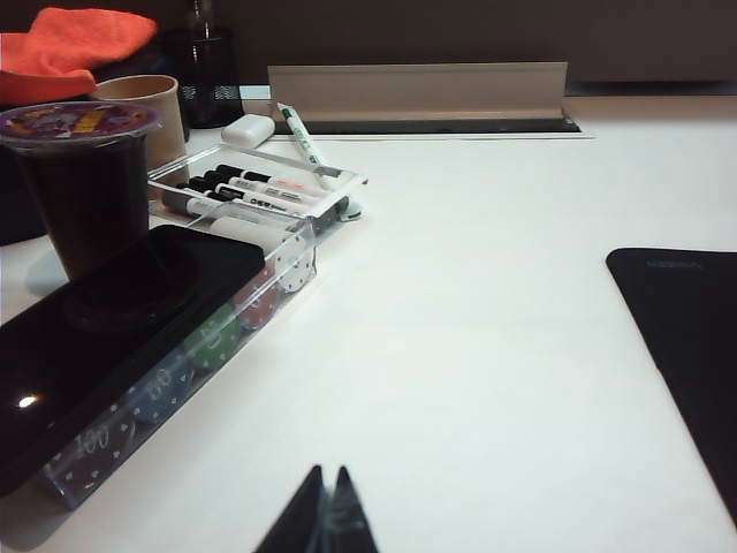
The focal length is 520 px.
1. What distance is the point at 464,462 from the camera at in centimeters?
Roughly 24.2 cm.
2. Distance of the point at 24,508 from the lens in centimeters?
Roughly 22.4 cm.
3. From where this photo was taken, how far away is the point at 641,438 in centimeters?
Roughly 25.1 cm.
